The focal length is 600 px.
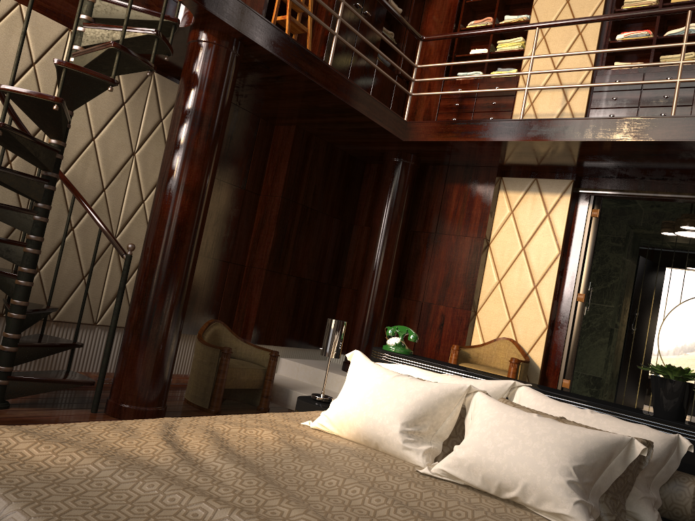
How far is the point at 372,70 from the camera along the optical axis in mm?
5400

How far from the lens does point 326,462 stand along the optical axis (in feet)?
5.75

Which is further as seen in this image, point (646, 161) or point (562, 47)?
point (562, 47)

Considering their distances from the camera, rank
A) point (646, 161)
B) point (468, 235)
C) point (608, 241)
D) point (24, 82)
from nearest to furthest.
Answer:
point (24, 82) → point (646, 161) → point (468, 235) → point (608, 241)

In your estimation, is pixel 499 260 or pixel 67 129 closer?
pixel 67 129

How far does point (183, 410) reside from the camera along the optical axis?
12.2ft

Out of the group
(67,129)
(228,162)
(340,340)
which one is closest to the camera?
(340,340)

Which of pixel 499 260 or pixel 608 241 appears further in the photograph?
pixel 608 241

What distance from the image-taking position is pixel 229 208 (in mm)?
4797

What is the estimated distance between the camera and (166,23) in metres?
3.26

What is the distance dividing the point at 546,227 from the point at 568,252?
0.26 m

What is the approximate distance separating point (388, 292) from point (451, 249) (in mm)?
646

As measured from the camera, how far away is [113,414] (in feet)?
10.6

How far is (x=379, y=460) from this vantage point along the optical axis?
1881mm

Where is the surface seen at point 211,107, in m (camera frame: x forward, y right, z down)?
(3.38, -0.76, -0.86)

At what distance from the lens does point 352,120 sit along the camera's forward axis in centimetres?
453

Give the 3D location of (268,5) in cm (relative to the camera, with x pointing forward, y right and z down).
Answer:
(485, -64, -206)

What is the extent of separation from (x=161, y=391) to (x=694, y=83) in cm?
424

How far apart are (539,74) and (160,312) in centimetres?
366

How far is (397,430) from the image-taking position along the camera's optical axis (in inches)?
75.6

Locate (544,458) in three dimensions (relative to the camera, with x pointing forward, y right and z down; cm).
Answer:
(166, 54, 55)

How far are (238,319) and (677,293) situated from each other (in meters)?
4.23

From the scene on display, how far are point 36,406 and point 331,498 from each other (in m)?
2.35
